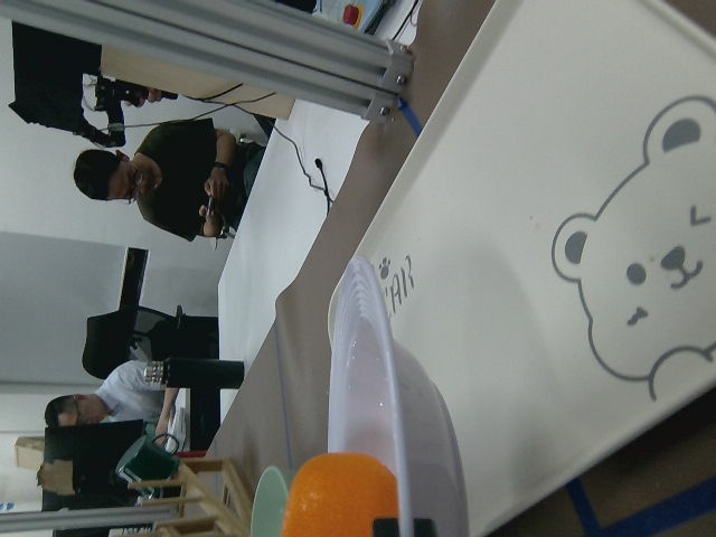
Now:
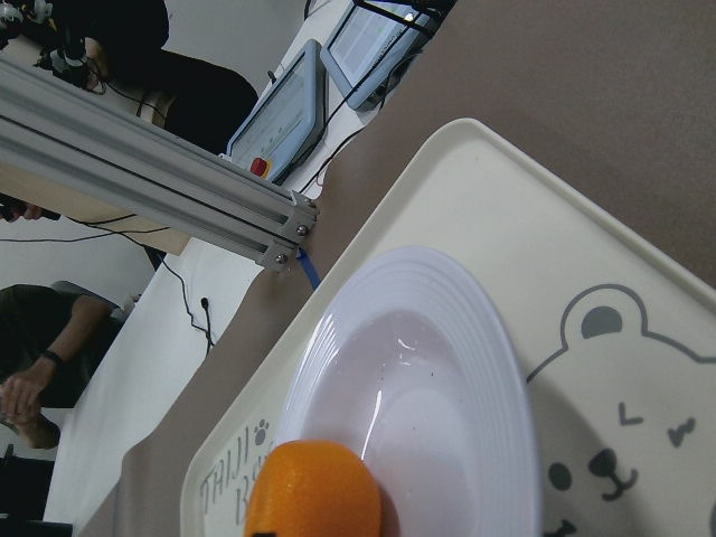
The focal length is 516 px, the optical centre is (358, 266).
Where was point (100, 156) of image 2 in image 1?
[211, 35]
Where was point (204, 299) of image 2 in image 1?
[317, 159]
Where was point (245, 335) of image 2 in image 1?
[359, 185]
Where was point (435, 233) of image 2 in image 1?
[527, 65]
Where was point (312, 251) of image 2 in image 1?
[412, 99]
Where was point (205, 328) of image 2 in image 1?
[322, 186]
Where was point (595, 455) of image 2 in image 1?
[668, 253]
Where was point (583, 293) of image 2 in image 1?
[667, 108]
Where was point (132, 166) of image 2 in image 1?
[240, 40]
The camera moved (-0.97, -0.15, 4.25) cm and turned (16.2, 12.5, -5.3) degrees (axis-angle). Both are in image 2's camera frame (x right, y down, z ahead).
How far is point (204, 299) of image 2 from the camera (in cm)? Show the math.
Match in image 1: (317, 159)
Lens distortion: small
Without the rotation = (317, 159) rotated by (-16.2, -12.5, 5.3) degrees = (205, 297)
Disparity in y = 297 - 299 = -2 px, too small to triangulate
Depth by eye ≈ 87.1 cm
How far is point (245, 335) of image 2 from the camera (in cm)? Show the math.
Match in image 1: (359, 185)
Lens distortion: small
Without the rotation = (359, 185) rotated by (-16.2, -12.5, 5.3) degrees = (245, 327)
Disparity in y = 327 - 335 = -8 px, too small to triangulate
Depth by eye ≈ 45.8 cm
